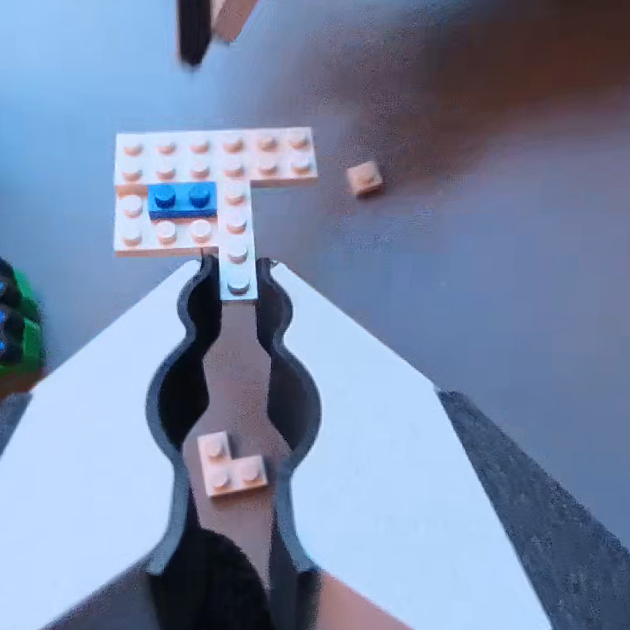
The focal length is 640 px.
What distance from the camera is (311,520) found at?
7.6cm

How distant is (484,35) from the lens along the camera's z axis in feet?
0.707

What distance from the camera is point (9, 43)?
0.711ft

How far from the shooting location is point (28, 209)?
0.194 metres

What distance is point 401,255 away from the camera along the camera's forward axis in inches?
7.43

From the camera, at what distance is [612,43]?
214mm

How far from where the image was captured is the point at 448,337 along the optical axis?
0.590 feet
